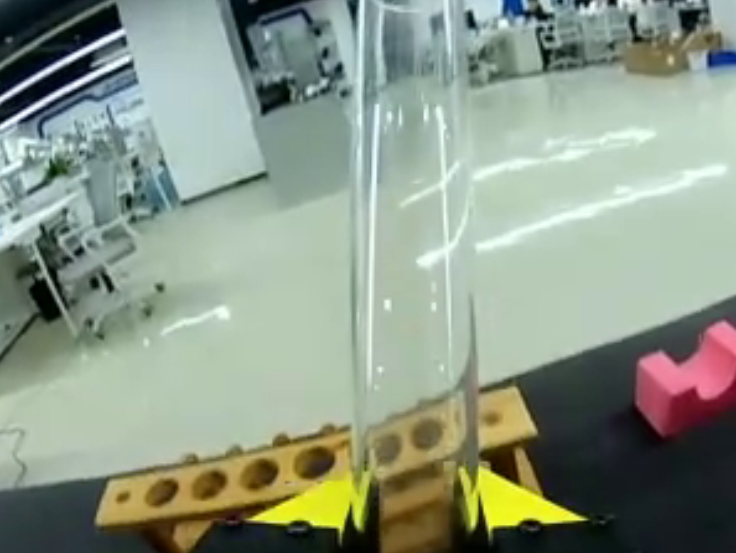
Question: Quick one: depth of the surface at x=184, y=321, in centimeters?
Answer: Around 266.7 cm.

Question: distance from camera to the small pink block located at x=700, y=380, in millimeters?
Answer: I'd say 282 mm.

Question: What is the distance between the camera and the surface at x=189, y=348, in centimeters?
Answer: I'd say 237.9 cm.

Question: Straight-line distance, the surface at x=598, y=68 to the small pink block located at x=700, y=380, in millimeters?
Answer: Estimated: 6529 mm.

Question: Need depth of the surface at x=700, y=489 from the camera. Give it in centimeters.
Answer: 23.6 cm from the camera.

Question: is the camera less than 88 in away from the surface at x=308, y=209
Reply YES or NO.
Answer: NO

